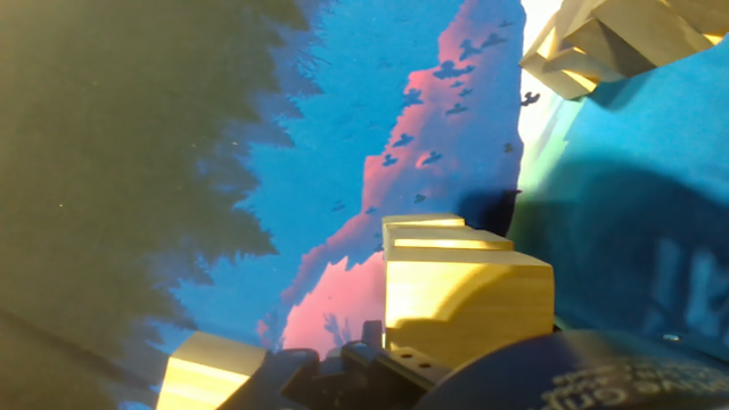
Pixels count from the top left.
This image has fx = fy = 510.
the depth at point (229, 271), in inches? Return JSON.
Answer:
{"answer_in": 16.6}
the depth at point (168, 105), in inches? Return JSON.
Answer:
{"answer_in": 16.2}
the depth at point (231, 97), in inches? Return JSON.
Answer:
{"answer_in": 16.2}
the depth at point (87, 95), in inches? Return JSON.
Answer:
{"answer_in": 16.1}
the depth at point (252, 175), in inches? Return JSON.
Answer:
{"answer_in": 16.4}
